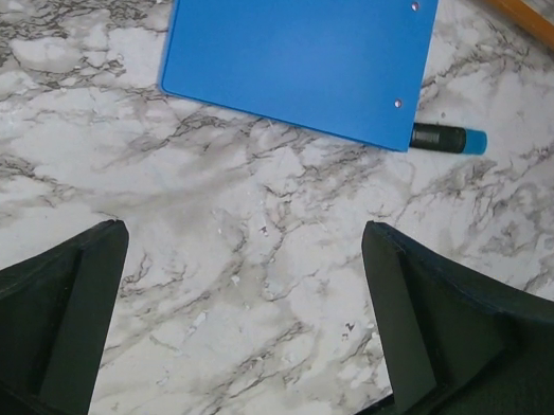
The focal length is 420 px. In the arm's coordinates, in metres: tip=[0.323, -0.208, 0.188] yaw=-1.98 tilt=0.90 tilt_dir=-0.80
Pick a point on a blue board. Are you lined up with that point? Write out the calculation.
Blue board: pixel (298, 28)
Where the gripper would land if it went straight down: (151, 192)
Error right in the image ≈ 0.114 m
Error up in the image ≈ 0.128 m
Image right, in the arm's axes = (cos(yaw), sin(yaw)) = (cos(-1.98), sin(-1.98)) = (-0.398, -0.917)
Image up, in the arm's axes = (-sin(yaw), cos(yaw)) = (0.917, -0.398)
Move = error right × image right + error up × image up = 0.114 × (-0.398, -0.917) + 0.128 × (0.917, -0.398) = (0.072, -0.155) m
Goal = tip + move = (0.323, -0.208) + (0.072, -0.155) = (0.395, -0.363) m
Length of the move = √(0.072² + (-0.155)²) = 0.171 m
Lined up (within 0.02 m)? 0.171 ≥ 0.02, so no
